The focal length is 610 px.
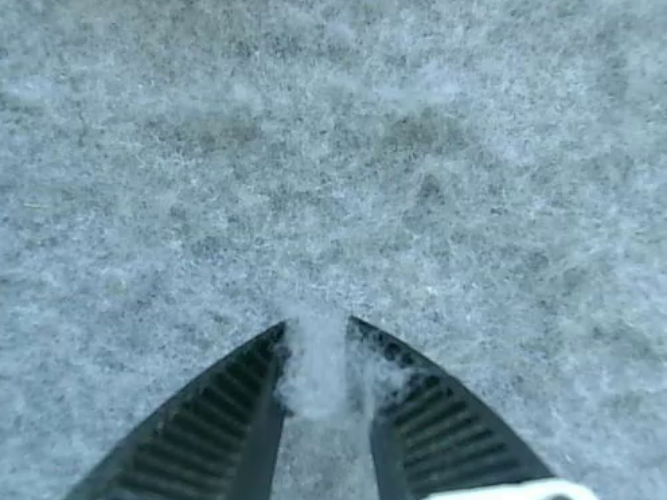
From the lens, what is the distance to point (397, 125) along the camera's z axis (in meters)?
0.138

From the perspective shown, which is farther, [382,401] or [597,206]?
[597,206]

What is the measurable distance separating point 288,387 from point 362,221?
40 mm

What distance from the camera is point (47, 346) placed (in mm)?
137

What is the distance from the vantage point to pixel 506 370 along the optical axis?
0.133m

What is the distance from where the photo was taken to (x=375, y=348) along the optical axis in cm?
12.1

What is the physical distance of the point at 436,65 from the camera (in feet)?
0.454

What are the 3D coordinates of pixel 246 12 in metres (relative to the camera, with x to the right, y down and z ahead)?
(-0.020, -0.055, 0.141)

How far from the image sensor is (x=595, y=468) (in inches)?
5.15

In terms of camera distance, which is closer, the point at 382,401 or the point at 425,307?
the point at 382,401

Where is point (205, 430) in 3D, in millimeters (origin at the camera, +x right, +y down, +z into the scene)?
(-21, 29, 98)

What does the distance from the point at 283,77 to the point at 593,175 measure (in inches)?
2.88

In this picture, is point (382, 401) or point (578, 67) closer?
point (382, 401)

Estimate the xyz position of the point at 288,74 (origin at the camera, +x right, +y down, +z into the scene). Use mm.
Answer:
(-10, -40, 140)

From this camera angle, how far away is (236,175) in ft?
0.453

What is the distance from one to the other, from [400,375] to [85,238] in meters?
0.078

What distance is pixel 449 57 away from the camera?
0.454 feet

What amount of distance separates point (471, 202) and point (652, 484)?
0.234ft

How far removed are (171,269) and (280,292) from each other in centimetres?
2.5

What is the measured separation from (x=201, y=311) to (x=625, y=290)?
94mm

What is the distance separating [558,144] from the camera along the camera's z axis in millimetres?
136
